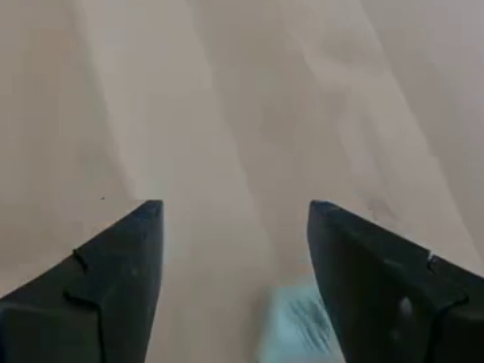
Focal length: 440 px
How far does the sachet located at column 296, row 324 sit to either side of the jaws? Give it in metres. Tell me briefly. It's 0.027 m to the right.
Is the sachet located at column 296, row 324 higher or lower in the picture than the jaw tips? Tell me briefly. The sachet located at column 296, row 324 is lower in the picture.
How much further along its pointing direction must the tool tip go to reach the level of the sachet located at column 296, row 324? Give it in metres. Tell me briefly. 0.028 m more.
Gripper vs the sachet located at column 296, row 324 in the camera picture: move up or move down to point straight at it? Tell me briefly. Down, in the image.
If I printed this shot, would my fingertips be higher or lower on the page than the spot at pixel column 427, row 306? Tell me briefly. In the shot, the fingertips appear higher than the spot at pixel column 427, row 306.
